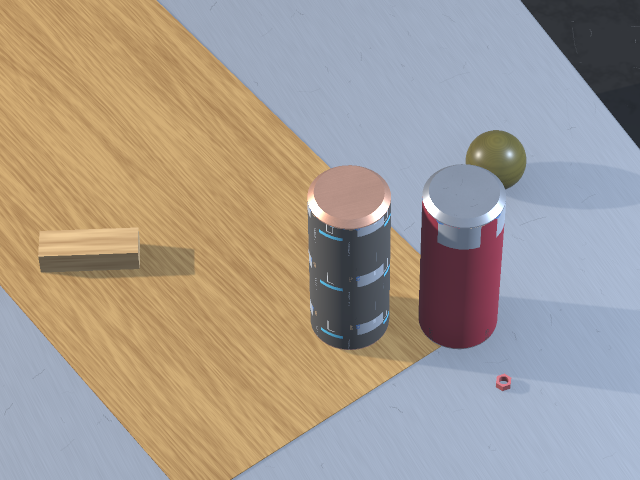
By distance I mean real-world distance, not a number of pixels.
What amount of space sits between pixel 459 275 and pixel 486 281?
0.074 ft

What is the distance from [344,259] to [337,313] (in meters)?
0.06

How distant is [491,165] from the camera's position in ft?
5.30

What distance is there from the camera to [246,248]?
5.297 ft

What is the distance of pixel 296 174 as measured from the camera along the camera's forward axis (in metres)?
1.66

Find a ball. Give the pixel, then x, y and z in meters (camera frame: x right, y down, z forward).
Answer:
[498, 156], at (0.124, -0.058, 1.615)

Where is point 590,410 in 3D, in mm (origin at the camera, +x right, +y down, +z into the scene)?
(177, 112, 1524)

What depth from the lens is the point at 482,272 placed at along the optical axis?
4.899 feet

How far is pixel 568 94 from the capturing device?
1.71 m

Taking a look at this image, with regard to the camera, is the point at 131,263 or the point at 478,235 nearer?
the point at 478,235

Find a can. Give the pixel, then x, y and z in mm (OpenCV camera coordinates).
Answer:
[349, 256], at (19, 10, 1476)

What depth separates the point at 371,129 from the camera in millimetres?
1686

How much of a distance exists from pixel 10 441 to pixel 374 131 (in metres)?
0.36

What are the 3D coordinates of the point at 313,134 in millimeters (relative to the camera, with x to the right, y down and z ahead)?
(-5, -76, 1684)

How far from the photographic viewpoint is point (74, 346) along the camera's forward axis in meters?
1.56

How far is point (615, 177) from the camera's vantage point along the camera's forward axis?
5.425ft

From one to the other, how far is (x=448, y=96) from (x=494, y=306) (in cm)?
22.7

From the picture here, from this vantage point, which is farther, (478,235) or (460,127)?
(460,127)

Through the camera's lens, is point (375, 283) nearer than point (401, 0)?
Yes
